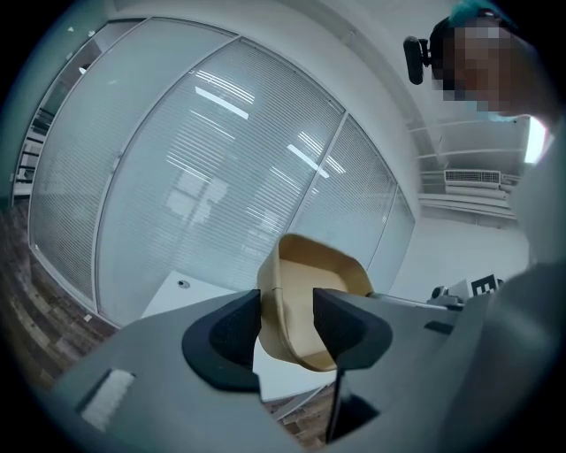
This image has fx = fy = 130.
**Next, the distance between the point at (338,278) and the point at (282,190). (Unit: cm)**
About 69.8 cm

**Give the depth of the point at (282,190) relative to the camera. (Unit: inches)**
About 31.3 in

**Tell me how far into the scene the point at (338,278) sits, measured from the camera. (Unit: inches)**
About 6.4 in

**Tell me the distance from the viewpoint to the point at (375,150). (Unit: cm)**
About 105.7 cm

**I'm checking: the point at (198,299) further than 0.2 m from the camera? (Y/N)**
Y

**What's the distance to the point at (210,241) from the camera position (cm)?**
About 67.7 cm

